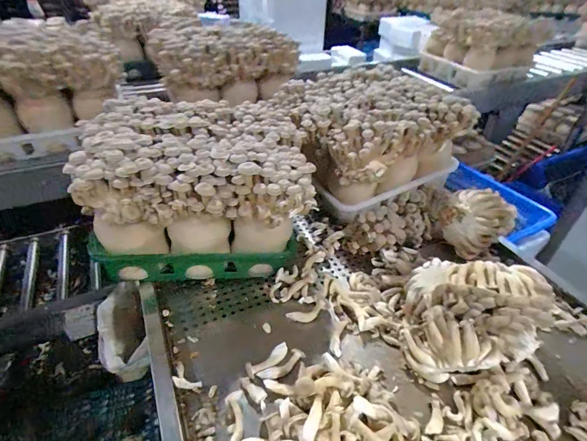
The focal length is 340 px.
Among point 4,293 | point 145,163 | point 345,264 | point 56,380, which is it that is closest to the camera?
point 145,163

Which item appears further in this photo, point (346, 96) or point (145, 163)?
point (346, 96)

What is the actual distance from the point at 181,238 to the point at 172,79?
59.3cm

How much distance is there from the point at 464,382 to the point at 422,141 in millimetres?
565

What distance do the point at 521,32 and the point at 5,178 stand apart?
2.188 metres

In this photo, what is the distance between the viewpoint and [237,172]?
64.7cm

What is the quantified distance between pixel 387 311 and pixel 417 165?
482mm

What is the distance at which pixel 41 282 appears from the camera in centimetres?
188.5

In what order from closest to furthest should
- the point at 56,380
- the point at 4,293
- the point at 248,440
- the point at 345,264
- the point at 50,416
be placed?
the point at 248,440, the point at 345,264, the point at 50,416, the point at 56,380, the point at 4,293

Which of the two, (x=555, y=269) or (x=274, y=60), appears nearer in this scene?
(x=274, y=60)

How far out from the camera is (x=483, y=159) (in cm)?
245.4

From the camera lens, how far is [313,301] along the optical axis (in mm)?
761

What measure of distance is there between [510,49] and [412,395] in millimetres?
1805

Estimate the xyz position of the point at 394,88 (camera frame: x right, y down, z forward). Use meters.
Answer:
(0.303, -0.396, 1.030)

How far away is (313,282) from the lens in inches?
32.11

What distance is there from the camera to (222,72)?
1129mm

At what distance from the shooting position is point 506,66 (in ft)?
5.878

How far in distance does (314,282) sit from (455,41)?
1588mm

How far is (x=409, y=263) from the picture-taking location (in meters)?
0.867

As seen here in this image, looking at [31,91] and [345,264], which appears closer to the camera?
[345,264]

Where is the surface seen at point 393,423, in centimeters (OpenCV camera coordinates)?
(14.9, 30.3, 51.2)

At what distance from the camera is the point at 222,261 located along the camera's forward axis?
2.535 ft

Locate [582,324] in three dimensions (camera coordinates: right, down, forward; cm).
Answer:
(61.8, 22.2, 73.1)
